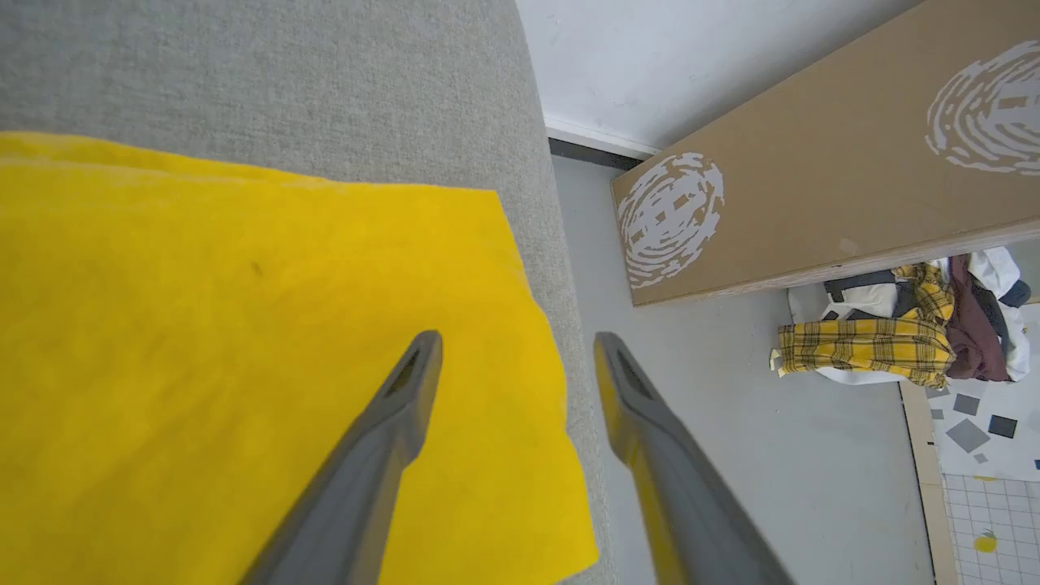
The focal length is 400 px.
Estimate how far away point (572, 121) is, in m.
0.621
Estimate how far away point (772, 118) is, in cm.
50.6
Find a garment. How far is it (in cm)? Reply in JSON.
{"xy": [897, 346], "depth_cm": 75.1}
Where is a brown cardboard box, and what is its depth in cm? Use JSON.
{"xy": [864, 173], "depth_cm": 42.6}
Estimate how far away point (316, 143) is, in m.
0.132
